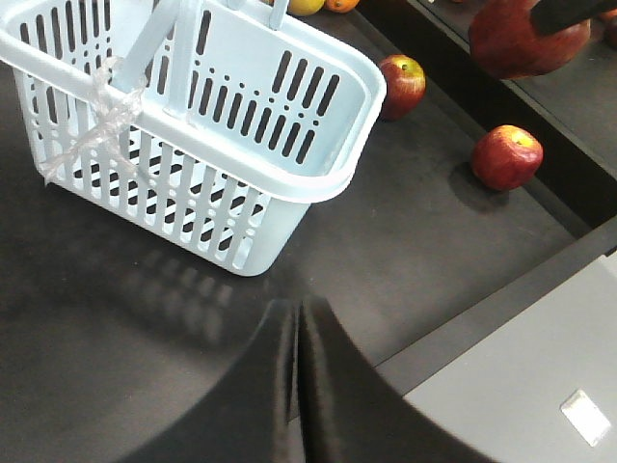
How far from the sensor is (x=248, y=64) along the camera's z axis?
1.469ft

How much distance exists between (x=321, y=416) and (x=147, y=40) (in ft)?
0.833

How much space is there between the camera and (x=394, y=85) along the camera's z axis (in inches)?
23.47

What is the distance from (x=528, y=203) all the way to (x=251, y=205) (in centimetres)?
44.5

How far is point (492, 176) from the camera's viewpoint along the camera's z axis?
23.38 inches

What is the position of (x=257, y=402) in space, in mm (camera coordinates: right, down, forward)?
(-6, 28, 72)

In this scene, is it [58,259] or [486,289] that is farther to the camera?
[486,289]

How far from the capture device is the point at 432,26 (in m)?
0.739

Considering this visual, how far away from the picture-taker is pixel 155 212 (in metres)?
0.414

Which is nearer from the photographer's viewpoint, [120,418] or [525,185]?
[120,418]

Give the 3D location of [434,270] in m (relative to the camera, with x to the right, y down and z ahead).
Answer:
(0.143, 0.056, 0.499)

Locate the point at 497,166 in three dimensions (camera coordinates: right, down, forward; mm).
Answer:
(245, -62, 583)

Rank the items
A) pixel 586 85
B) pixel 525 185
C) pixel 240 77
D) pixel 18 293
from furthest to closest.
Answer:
pixel 586 85 → pixel 525 185 → pixel 240 77 → pixel 18 293

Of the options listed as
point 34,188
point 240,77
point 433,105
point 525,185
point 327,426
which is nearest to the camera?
point 327,426

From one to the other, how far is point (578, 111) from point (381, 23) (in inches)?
13.70

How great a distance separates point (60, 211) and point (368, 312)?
0.930ft

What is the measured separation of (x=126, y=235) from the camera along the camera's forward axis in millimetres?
406

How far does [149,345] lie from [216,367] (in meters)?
0.052

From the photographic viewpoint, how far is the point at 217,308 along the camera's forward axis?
1.280 feet

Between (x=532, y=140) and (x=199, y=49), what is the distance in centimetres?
41.2

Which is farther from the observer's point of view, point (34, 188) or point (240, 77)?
point (240, 77)

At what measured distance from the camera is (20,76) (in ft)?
1.046

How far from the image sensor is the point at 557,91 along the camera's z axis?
2.548ft
